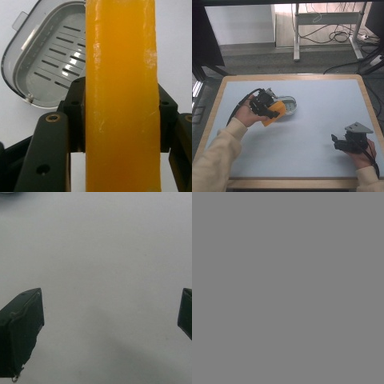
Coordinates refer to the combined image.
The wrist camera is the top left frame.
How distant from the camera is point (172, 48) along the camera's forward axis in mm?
222

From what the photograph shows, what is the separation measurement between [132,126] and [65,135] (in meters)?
0.027

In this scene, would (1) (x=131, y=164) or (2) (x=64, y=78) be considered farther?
(2) (x=64, y=78)

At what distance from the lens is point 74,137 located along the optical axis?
8.3 cm

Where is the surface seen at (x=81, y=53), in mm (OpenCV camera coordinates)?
(-16, -46, 189)

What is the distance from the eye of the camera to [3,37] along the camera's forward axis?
240 mm

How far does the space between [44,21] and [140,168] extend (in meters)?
0.186

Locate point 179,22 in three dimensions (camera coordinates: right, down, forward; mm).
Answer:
(113, -99, 229)

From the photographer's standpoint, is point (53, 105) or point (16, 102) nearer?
point (53, 105)

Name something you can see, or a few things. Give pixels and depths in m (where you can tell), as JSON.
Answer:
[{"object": "block", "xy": [120, 96]}, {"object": "tray", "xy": [46, 60], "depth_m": 0.199}]

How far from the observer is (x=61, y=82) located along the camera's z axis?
7.21 inches

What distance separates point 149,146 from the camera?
0.234 feet

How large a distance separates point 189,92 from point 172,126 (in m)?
0.153

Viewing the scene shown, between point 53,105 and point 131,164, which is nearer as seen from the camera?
point 131,164

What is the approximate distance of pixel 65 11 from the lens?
0.203m

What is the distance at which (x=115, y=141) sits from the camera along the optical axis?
7.1 centimetres

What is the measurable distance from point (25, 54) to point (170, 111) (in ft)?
0.555

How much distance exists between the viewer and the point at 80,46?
0.193 m
